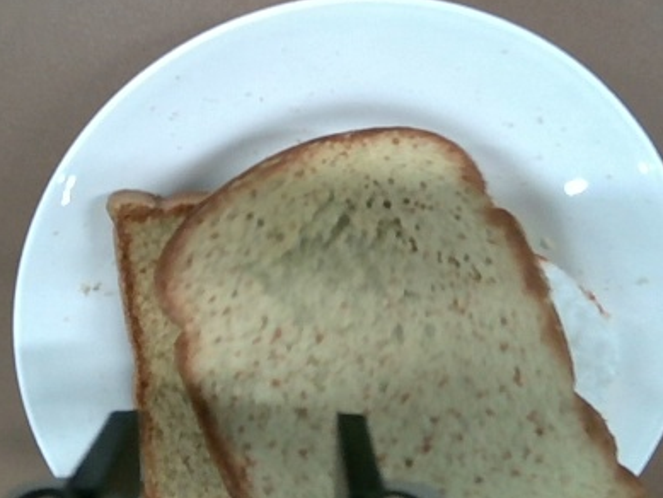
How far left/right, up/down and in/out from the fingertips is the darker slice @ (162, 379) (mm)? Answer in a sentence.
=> Shift 26 mm left, 4 mm up and 38 mm forward.
